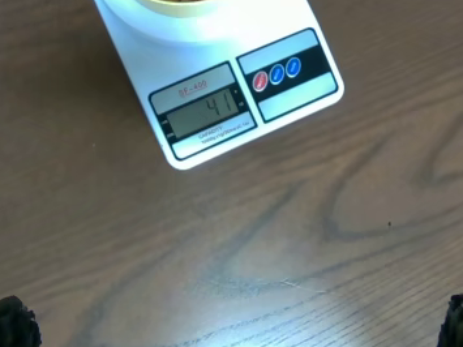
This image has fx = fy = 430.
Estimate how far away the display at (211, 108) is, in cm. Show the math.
Real size ≈ 5.2 cm
Edges: (172, 126), (234, 99)
Apparent size = √((234 - 172)² + (126 - 99)²) = 68 px
Distance = focal length × real size / apparent size = 430 × 5.2 / 68 = 32.9 cm
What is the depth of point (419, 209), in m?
0.350
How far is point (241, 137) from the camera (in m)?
0.325
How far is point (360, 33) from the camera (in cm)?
36.1
